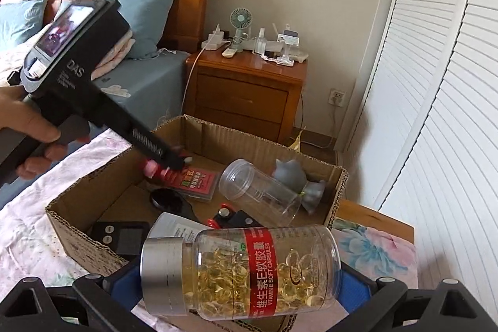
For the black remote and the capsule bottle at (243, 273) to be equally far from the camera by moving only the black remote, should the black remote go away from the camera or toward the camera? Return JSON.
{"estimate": "toward the camera"}

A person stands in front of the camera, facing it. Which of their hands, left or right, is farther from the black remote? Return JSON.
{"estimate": "left"}

